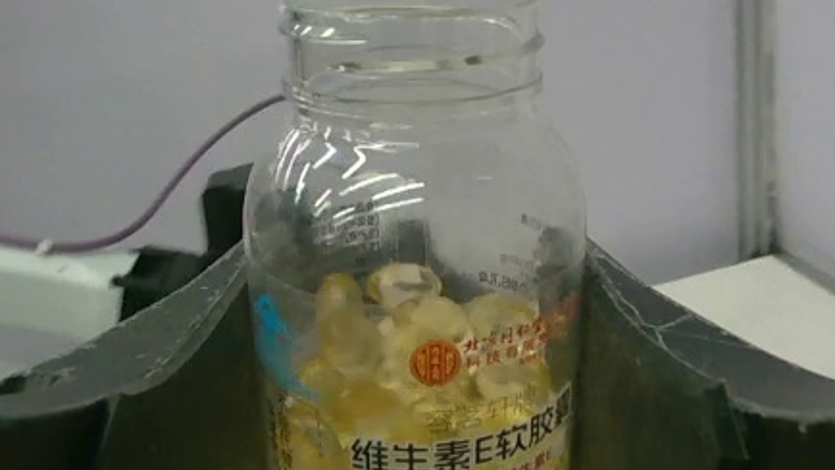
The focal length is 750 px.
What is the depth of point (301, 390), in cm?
10.0
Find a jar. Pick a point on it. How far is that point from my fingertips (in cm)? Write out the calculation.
Where the fingertips would meet: at (421, 237), depth ≈ 14.9 cm
Jar: at (416, 207), depth ≈ 9.6 cm
Ahead = object depth − fingertip depth = 9.6 − 14.9 = -5.3 cm
Right of the fingertips ≈ 0.0 cm
Down from the fingertips ≈ -1.0 cm
Distance = √(ahead² + right² + down²) = √((-5.3)² + 0.0² + (-1.0)²) = 5.4 cm
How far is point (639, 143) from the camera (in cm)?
96.7
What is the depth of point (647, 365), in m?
0.082
